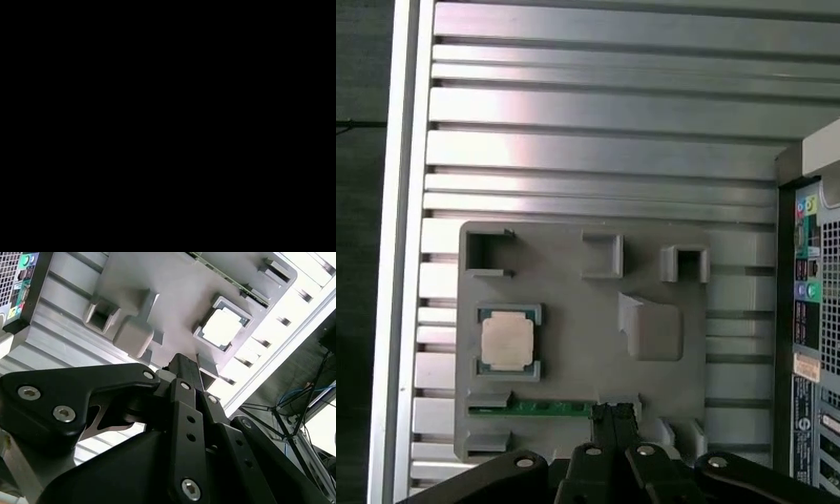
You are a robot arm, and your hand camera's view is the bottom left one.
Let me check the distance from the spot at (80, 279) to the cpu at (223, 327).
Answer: 20.2 centimetres
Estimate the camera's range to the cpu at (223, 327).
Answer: 33.7 centimetres
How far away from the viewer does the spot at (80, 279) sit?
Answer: 33.1 centimetres
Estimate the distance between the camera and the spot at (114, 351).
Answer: 38.3 centimetres
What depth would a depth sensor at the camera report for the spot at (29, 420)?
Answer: 6.7 centimetres
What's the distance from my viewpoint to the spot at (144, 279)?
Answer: 32.4 centimetres
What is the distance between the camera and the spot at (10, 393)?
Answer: 7.0 centimetres
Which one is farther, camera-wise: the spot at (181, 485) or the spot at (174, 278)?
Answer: the spot at (174, 278)
